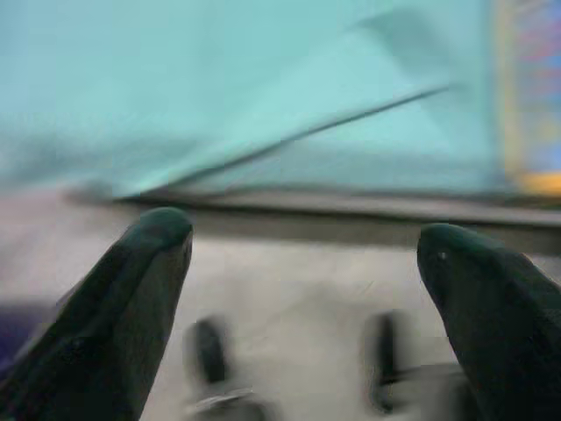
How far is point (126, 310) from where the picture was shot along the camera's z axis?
0.061 meters

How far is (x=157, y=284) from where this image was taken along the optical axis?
0.241 feet

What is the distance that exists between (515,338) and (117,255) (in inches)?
3.03

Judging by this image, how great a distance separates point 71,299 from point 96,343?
1.1 centimetres

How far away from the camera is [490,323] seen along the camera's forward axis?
0.234ft

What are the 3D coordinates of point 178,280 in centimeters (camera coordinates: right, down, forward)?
(-2.7, 1.7, 9.0)

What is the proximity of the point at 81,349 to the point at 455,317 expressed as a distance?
7.8 cm

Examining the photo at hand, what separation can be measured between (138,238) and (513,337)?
7.6cm

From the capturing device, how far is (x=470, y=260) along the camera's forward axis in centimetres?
7.8

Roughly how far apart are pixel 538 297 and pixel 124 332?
0.236 feet

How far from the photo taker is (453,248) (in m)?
0.086

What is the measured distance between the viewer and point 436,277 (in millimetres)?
93

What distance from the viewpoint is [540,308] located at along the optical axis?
60 mm

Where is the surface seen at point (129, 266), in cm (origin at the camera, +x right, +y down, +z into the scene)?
(-3.0, 1.0, 6.8)

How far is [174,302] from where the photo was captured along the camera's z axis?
90 mm

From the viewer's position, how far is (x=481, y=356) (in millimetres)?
74

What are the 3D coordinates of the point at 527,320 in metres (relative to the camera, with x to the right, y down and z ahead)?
(0.042, 0.018, 0.062)
